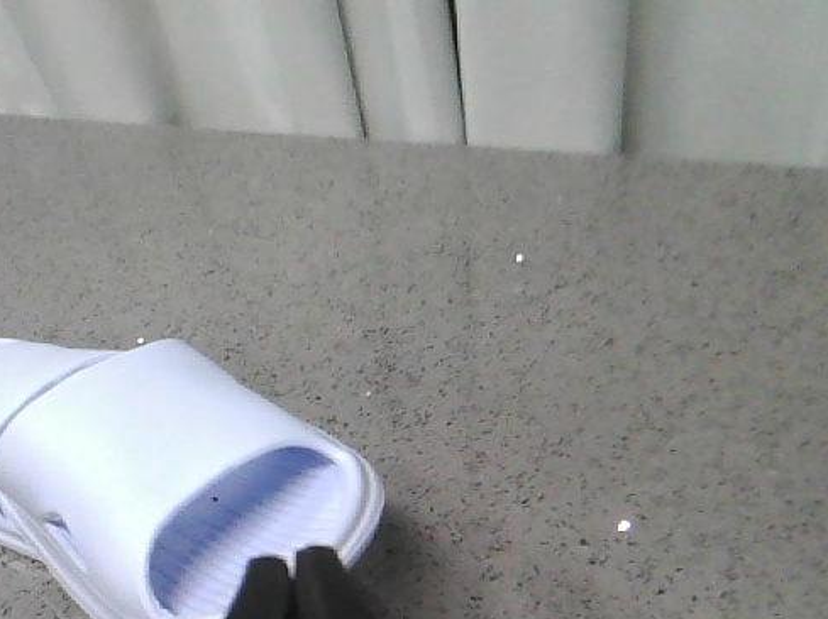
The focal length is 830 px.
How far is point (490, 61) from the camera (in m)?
0.502
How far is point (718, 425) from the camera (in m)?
0.343
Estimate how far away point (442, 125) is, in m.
0.549
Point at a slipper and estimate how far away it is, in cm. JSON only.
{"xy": [136, 469], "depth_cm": 26.1}
